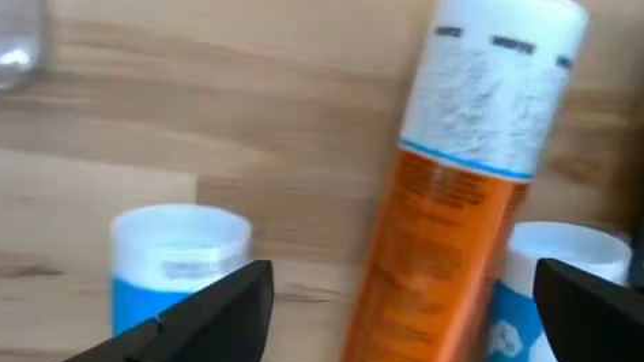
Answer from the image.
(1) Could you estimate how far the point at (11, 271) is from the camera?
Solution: About 20.0 cm from the camera.
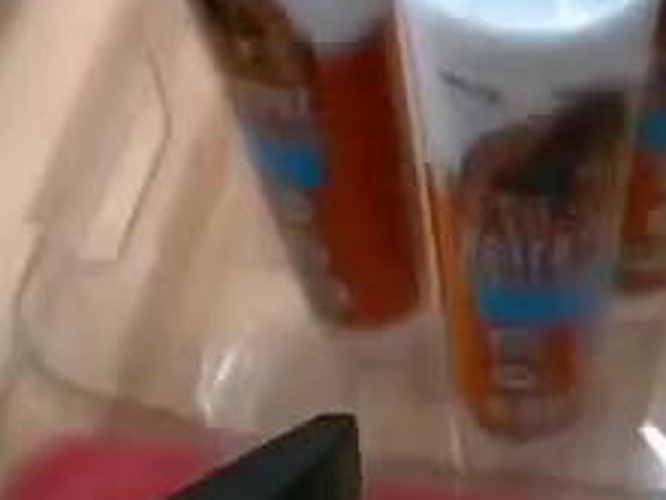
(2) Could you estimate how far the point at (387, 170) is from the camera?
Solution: About 28.1 cm from the camera.
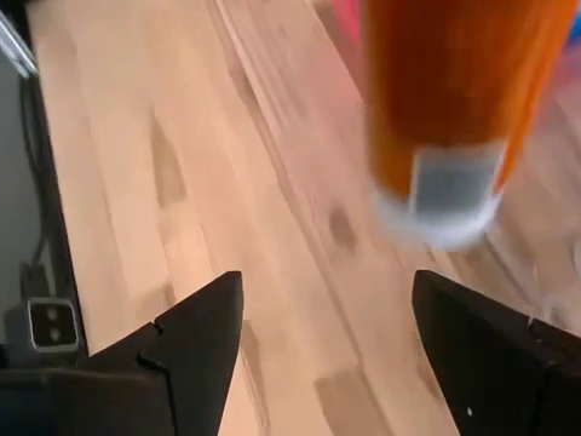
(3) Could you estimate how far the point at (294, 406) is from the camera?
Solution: About 28.9 cm from the camera.
